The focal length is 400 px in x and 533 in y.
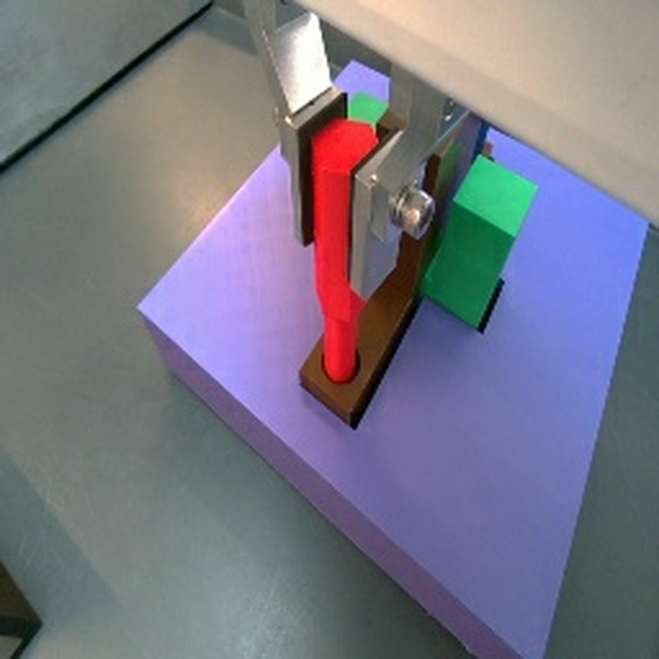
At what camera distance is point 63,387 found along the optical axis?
26.6 centimetres

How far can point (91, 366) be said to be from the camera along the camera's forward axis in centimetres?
27.3

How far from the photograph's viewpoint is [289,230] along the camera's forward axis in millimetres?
251

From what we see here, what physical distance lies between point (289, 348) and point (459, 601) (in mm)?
118

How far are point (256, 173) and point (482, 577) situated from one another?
0.22 m

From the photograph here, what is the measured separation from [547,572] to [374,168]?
14.5 centimetres

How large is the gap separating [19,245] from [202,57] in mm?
231

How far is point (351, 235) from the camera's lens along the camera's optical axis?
0.480 ft

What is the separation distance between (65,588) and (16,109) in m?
0.32

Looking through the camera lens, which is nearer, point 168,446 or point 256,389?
point 256,389

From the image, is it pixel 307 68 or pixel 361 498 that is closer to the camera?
pixel 307 68

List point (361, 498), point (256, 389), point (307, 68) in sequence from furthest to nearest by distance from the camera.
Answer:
point (256, 389) → point (361, 498) → point (307, 68)

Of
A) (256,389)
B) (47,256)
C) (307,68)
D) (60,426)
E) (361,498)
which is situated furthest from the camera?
(47,256)

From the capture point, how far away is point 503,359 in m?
0.21

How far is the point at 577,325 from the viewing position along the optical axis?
21.9 cm

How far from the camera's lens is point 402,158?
11.5 centimetres

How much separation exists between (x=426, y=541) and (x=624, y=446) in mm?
161

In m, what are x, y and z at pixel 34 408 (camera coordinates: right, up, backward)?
(-0.188, -0.039, -0.260)

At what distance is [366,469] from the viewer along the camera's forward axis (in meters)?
0.19

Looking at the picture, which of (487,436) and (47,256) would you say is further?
(47,256)

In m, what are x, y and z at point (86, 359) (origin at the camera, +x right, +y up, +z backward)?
(-0.163, -0.016, -0.275)

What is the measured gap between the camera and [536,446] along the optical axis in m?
0.19

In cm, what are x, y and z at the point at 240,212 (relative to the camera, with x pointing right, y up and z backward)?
(-5.2, 5.6, -25.7)
